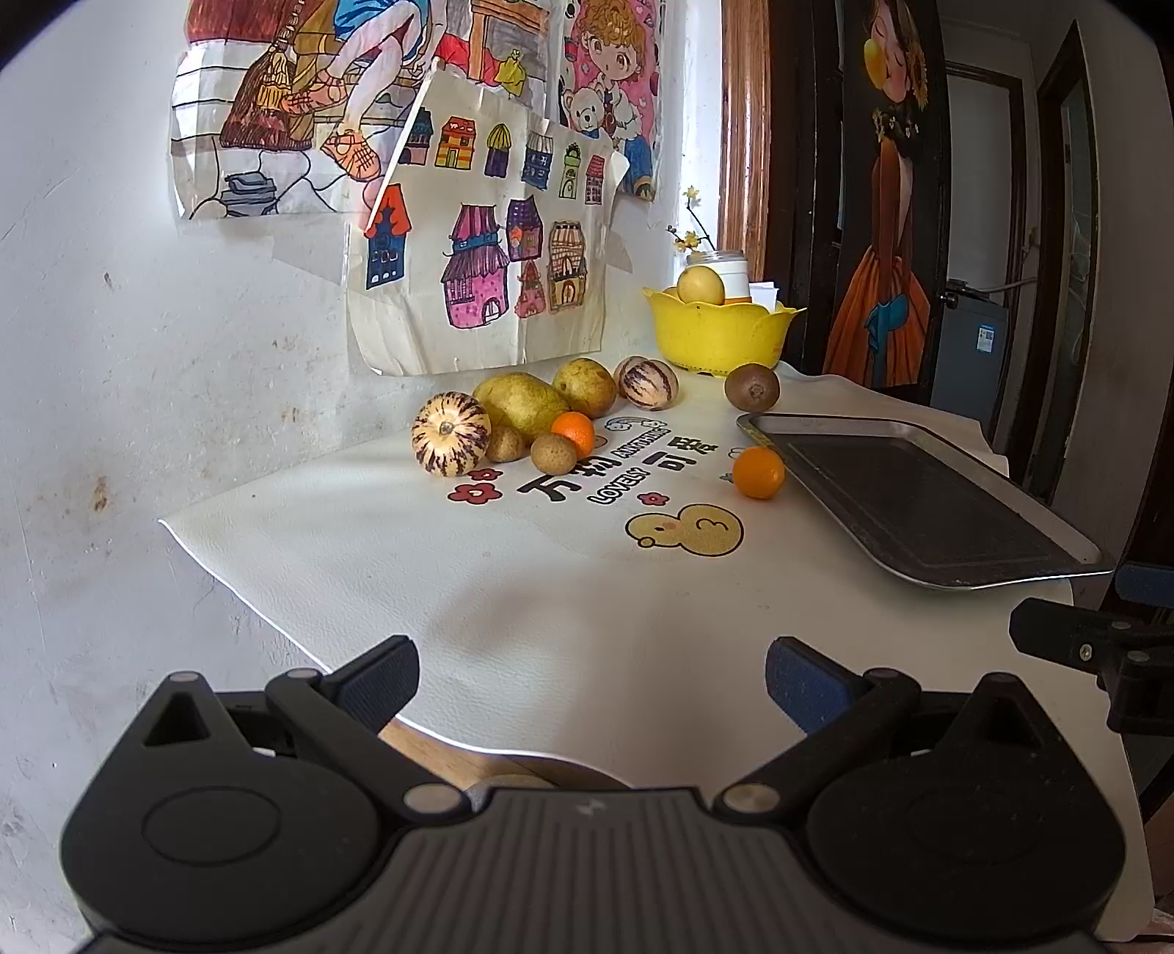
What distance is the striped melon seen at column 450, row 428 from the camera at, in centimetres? 31.2 cm
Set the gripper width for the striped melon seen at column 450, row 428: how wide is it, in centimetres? 4.8 cm
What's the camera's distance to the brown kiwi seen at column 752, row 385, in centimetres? 50.0 cm
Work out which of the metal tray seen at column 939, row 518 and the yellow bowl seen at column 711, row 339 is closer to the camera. the metal tray
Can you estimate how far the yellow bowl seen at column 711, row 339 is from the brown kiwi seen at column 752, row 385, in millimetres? 146 mm
